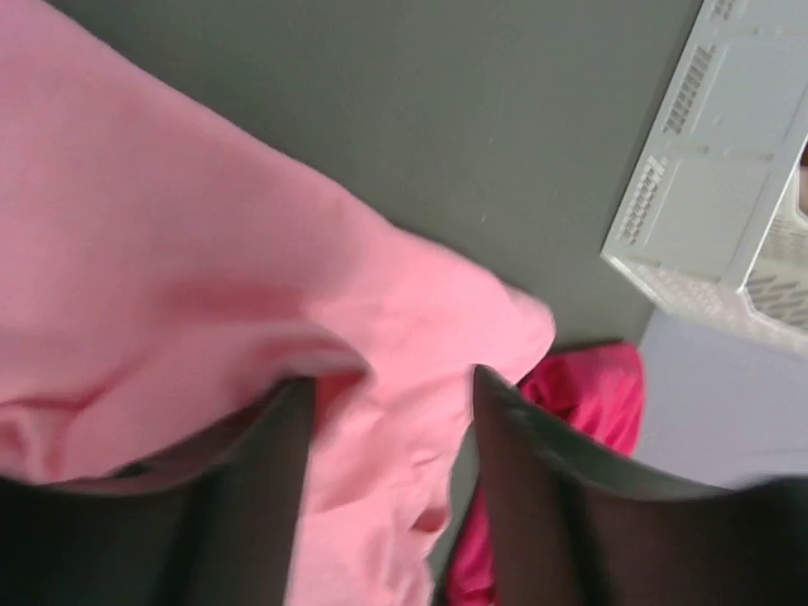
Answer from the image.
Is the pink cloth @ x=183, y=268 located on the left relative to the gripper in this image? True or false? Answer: True
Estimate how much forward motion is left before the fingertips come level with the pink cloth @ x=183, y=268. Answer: 1.4cm ahead.
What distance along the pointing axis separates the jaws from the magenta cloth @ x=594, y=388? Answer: Roughly 8.3cm.
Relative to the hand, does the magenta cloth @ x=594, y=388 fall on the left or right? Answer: It's right for the magenta cloth @ x=594, y=388.
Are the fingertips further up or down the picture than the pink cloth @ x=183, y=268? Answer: The fingertips are further down in the picture.
